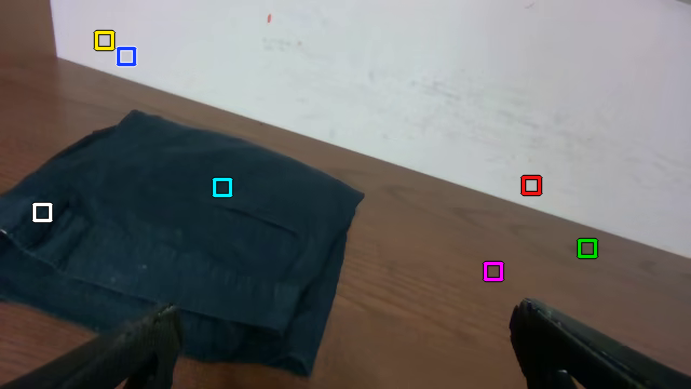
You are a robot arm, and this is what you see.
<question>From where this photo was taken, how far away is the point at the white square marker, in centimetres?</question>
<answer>~23.6 cm</answer>
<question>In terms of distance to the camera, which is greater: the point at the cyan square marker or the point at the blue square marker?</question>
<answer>the point at the blue square marker</answer>
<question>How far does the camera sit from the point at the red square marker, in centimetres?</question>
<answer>~60.7 cm</answer>
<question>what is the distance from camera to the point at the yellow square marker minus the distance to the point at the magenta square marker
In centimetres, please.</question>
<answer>~13.3 cm</answer>
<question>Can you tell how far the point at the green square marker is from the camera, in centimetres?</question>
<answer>~56.0 cm</answer>
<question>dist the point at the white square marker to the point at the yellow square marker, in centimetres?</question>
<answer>~46.1 cm</answer>
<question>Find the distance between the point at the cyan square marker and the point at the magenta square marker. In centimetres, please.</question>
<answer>~32.9 cm</answer>
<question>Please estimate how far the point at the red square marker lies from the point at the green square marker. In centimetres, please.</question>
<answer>~13.2 cm</answer>
